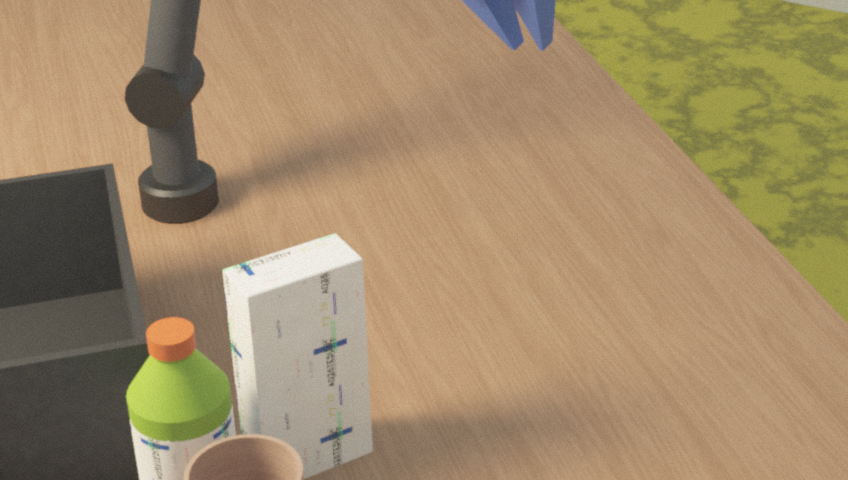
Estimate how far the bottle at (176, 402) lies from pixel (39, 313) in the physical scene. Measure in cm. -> 33.7cm.
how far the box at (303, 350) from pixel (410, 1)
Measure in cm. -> 86.9cm.
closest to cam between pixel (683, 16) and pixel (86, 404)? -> Pixel (86, 404).
